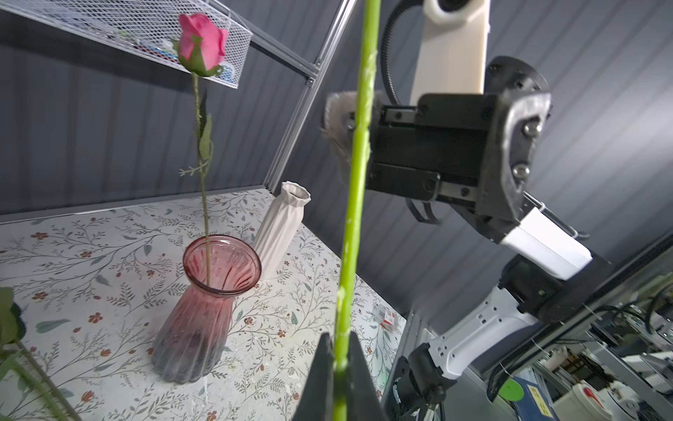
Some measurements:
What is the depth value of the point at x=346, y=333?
7.5 cm
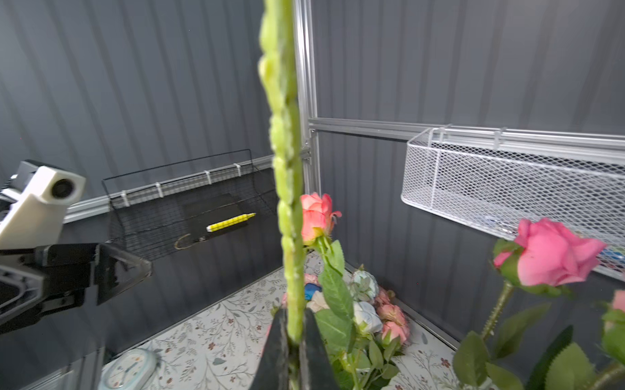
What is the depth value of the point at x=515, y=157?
38.8 cm
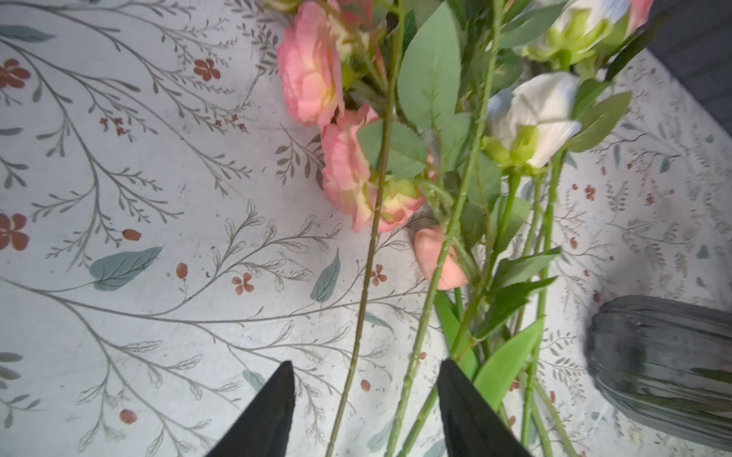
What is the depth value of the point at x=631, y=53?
22.7 cm
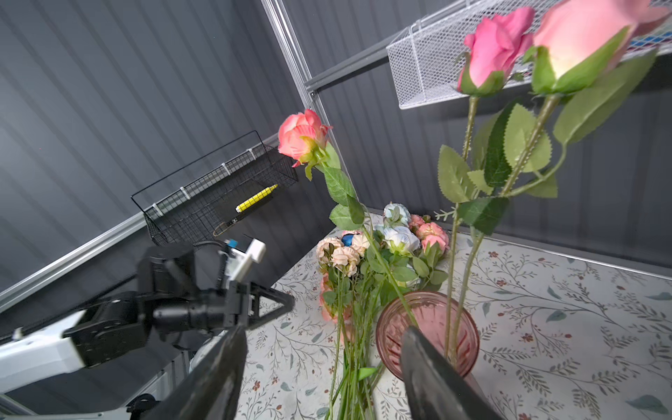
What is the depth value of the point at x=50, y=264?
52.2 cm
